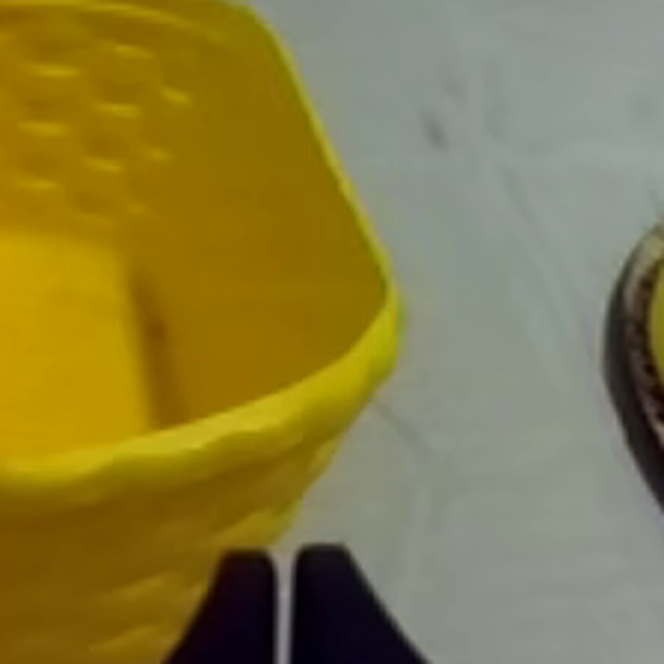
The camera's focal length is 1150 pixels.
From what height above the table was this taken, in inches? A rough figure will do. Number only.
11
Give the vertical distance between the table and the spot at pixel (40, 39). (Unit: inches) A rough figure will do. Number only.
3
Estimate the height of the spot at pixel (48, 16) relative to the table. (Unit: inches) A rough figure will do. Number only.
4
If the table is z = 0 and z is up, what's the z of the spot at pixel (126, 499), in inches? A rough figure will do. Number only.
4
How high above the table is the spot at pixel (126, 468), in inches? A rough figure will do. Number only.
4
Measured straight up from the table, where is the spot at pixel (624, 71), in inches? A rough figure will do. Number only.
0
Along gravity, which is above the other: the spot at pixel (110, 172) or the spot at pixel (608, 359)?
spot at pixel (110, 172)
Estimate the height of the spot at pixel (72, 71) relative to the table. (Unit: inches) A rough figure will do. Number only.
3
